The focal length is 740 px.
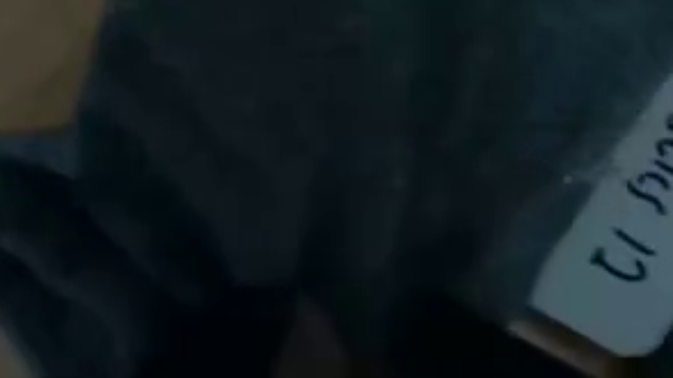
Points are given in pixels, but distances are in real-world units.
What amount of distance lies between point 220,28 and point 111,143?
2.3 centimetres

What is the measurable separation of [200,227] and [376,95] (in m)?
0.032

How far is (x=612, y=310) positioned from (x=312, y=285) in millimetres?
41

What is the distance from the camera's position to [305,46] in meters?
0.109

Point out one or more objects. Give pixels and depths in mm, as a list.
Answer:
- grey sock (420, 44): 110 mm

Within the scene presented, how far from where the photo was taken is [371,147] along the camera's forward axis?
10.7 centimetres

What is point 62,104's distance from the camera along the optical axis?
0.101 meters

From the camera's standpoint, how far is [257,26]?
0.108 metres

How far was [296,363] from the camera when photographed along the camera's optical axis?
0.334 feet

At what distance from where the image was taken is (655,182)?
0.357ft

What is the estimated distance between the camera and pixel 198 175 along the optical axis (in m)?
0.104

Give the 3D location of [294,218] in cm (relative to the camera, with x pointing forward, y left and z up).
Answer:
(10.5, 0.6, -0.4)

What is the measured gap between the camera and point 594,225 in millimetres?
107

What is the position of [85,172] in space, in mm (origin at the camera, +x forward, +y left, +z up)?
(101, 35, 2)
